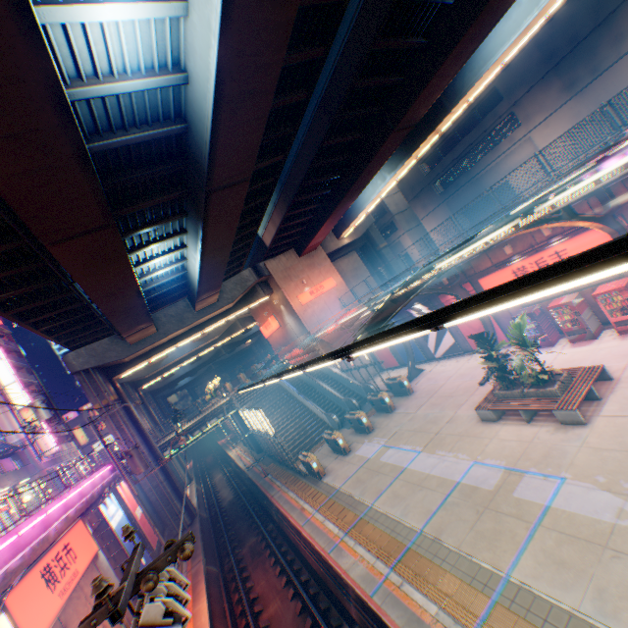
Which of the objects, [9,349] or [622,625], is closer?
[622,625]

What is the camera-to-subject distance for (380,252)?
36938 mm

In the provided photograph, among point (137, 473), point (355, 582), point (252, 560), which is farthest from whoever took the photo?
point (137, 473)

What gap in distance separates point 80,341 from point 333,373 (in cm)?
1974

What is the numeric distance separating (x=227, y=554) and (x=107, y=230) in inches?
745

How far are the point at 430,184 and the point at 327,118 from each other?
29.1 meters

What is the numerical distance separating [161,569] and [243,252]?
2364 centimetres

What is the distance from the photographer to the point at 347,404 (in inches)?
965

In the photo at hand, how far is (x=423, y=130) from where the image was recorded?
21328 mm

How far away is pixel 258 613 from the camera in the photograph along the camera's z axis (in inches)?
500

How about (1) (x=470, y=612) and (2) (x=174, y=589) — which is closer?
(2) (x=174, y=589)

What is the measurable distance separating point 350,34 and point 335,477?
66.7 ft

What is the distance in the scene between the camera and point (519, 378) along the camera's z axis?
38.3 feet

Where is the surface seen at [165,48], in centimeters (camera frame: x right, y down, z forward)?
(-389, -694, 821)

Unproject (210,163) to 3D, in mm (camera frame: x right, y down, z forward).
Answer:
(-3534, -5142, 10719)

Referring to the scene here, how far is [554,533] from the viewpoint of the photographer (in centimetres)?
750

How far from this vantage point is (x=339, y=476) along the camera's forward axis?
16.4 meters

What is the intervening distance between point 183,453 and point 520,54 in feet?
225

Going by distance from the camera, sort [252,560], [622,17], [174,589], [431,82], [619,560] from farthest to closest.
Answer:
[622,17]
[252,560]
[431,82]
[619,560]
[174,589]

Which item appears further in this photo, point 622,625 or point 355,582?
point 355,582

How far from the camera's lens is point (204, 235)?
15188 millimetres

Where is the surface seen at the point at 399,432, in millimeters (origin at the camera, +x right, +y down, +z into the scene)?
(4623, 6366, 16906)

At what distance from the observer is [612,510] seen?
23.6ft
